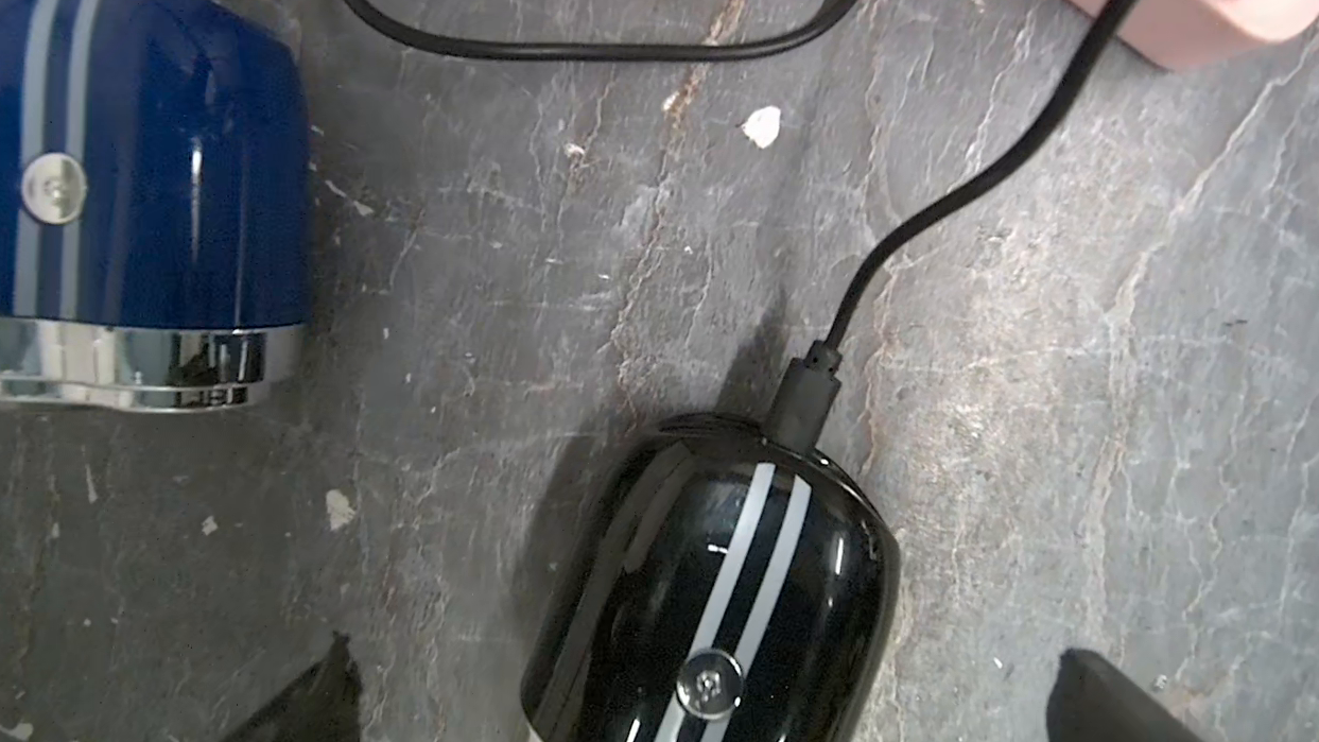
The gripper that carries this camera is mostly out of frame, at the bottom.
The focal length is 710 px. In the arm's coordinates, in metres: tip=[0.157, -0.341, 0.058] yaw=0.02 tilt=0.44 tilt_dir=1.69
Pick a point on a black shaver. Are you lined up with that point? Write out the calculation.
Black shaver: at (707, 671)
Where the gripper would land: (706, 646)
Offset right in the image ≈ 0.000 m
Offset up in the image ≈ -0.003 m
Image right, in the arm's axes = (cos(yaw), sin(yaw)) = (cos(0.02), sin(0.02)) = (1.000, 0.020)
Image up, in the arm's axes = (-sin(yaw), cos(yaw)) = (-0.020, 1.000)
Move = offset right × image right + offset up × image up = 0.000 × (1.000, 0.020) + (-0.003) × (-0.020, 1.000) = (0.000, -0.003) m
Target = tip + move = (0.157, -0.341) + (0.000, -0.003) = (0.157, -0.344) m
Distance to move = √(0.000² + (-0.003)²) = 0.003 m
Lined up (within 0.02 m)? 0.003 < 0.02, so yes
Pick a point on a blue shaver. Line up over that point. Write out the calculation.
Blue shaver: at (118, 179)
Where the gripper would land: (706, 646)
Offset right in the image ≈ -0.091 m
Offset up in the image ≈ 0.068 m
Image right, in the arm's axes = (cos(yaw), sin(yaw)) = (cos(0.02), sin(0.02)) = (1.000, 0.020)
Image up, in the arm's axes = (-sin(yaw), cos(yaw)) = (-0.020, 1.000)
Move = offset right × image right + offset up × image up = -0.091 × (1.000, 0.020) + 0.068 × (-0.020, 1.000) = (-0.092, 0.066) m
Target = tip + move = (0.157, -0.341) + (-0.092, 0.066) = (0.065, -0.275) m
Distance to move = √((-0.092)² + 0.066²) = 0.113 m
Lined up to begin with (within 0.02 m)? 0.113 ≥ 0.02, so no
